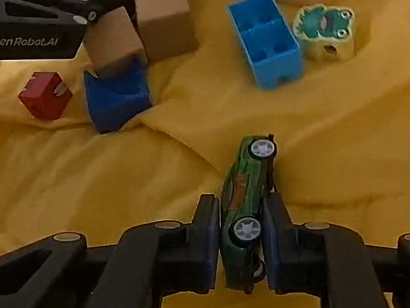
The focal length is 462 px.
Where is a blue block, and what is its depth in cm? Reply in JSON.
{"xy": [118, 100], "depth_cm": 22.3}
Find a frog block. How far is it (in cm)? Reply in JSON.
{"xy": [324, 31], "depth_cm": 22.1}
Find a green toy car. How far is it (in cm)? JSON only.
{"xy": [244, 208], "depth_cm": 12.8}
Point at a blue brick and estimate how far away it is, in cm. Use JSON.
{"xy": [263, 40], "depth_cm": 22.1}
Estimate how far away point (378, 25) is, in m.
0.228
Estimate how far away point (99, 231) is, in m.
0.192
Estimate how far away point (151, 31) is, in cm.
24.2
